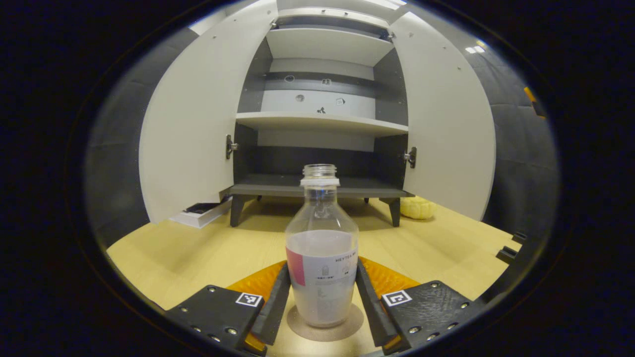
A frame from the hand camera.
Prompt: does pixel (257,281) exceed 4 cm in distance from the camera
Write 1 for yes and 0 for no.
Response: 1

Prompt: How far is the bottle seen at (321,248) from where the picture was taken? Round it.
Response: 10 cm

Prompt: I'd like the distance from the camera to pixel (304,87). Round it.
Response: 58 cm

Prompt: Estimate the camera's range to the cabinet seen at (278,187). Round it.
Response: 39 cm

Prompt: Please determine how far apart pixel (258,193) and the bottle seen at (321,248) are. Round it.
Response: 30 cm

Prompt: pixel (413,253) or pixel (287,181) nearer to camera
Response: Pixel (413,253)

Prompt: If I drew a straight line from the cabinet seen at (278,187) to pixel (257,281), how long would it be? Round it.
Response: 31 cm

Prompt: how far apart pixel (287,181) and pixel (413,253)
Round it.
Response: 42 cm

